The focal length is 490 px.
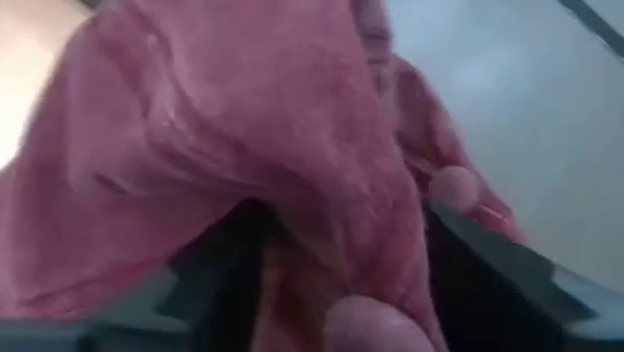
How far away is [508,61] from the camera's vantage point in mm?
1394

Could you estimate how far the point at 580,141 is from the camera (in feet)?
4.612

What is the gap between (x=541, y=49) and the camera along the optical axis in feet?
4.731

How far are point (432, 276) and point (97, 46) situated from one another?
0.284 feet

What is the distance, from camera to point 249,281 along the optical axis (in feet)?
0.295

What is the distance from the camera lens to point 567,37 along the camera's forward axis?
148.3 centimetres

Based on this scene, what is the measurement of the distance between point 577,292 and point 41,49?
0.259 meters

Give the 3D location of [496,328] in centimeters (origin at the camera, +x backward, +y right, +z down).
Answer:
(-7.6, 2.8, 2.3)

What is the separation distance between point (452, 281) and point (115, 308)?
5.8 cm

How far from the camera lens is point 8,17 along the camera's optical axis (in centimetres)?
24.1

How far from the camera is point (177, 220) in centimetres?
10.5

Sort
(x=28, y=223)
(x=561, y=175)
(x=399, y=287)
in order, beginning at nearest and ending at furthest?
(x=399, y=287) < (x=28, y=223) < (x=561, y=175)

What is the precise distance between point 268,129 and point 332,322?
0.036 metres

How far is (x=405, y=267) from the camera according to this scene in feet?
0.293

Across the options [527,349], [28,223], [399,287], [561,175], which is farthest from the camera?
[561,175]

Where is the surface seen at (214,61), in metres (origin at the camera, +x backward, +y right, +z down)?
(-0.093, -0.019, -0.022)

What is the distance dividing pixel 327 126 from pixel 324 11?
0.073 ft

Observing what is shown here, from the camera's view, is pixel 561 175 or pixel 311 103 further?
pixel 561 175

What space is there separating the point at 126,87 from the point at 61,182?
3.1 cm

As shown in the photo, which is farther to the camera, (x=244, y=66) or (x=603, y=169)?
(x=603, y=169)

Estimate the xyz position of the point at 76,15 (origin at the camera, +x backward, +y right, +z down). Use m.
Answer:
(-0.251, -0.123, -0.084)

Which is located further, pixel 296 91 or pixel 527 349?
pixel 296 91

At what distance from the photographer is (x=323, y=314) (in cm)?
9.8
